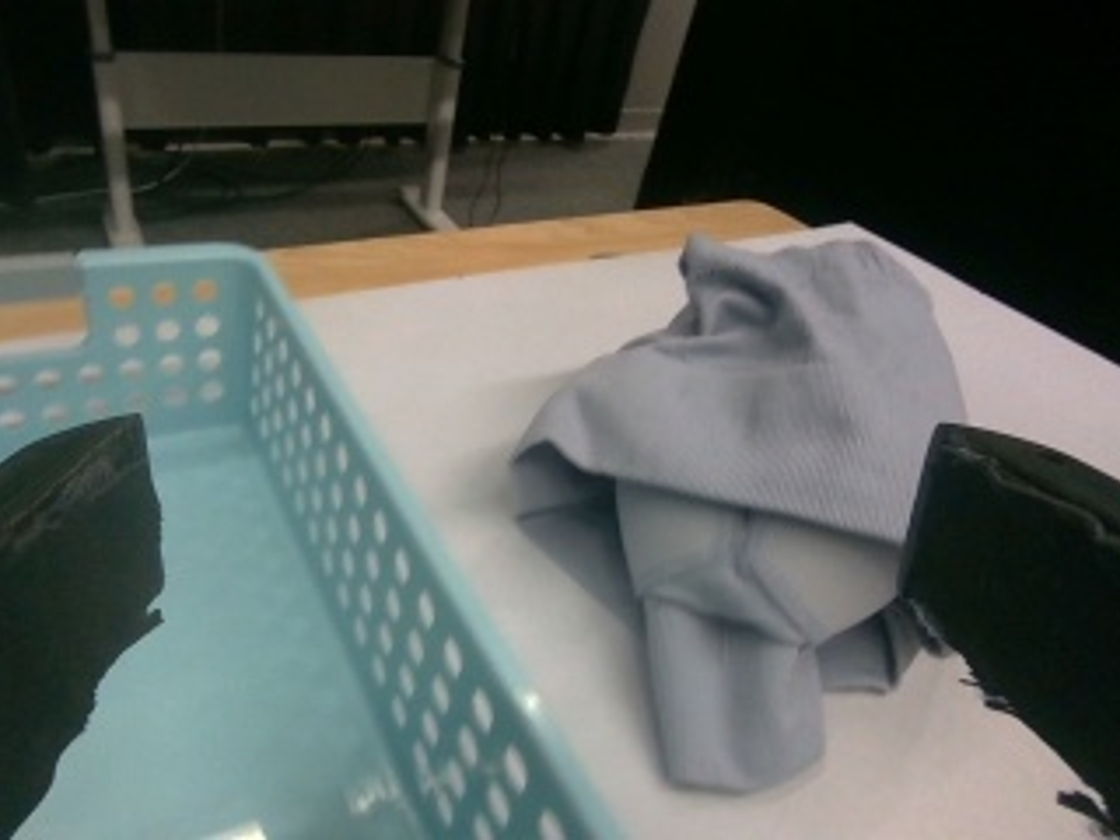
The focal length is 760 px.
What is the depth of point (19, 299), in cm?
26.6
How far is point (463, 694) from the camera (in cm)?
18.3
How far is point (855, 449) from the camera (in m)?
0.237
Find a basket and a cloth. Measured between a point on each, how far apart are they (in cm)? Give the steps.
Basket: pixel (320, 708), depth ≈ 23.9 cm
Cloth: pixel (719, 463), depth ≈ 25.0 cm
Difference in the image plane ≈ 15.0 cm
Depth difference = 25.0 - 23.9 = 1.1 cm
Total distance = sqrt(difference in the image plane^2 + depth difference^2) = sqrt(15.0^2 + 1.1^2) = 15.0 cm
